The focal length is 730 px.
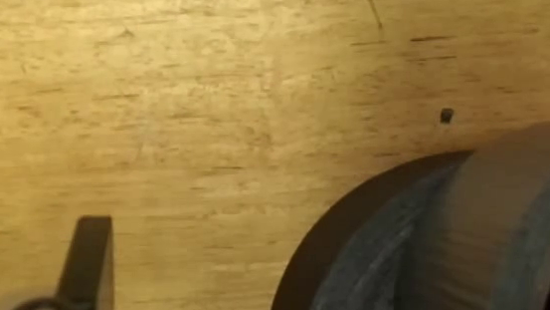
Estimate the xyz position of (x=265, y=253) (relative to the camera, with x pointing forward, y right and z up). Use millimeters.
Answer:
(222, -3, -30)

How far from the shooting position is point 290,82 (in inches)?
8.86

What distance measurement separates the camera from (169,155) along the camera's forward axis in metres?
0.22

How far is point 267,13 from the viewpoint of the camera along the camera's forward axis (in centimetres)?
22.5

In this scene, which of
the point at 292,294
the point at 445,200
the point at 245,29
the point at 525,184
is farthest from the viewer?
the point at 245,29

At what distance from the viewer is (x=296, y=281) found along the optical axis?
20.7cm

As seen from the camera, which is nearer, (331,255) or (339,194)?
(331,255)

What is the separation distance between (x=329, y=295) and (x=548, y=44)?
0.374 feet

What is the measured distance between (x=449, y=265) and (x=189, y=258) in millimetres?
88

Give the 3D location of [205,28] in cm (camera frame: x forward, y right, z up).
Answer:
(22.2, -2.1, 3.9)

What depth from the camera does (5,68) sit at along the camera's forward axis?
213 millimetres

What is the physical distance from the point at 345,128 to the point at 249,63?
35 millimetres

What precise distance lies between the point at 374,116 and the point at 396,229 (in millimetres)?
57

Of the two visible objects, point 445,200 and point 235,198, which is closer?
point 445,200

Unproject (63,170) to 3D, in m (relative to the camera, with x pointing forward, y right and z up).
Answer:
(0.214, -0.064, -0.005)

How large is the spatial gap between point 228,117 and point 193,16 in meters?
0.03

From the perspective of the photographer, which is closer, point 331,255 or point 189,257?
point 331,255

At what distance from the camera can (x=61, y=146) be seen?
0.21m

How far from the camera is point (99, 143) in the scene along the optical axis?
0.708 ft

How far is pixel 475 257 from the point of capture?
14.7cm

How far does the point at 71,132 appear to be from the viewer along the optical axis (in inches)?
8.45

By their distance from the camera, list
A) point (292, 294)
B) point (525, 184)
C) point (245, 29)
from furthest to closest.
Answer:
point (245, 29) → point (292, 294) → point (525, 184)

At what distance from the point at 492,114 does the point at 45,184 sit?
13.8 cm
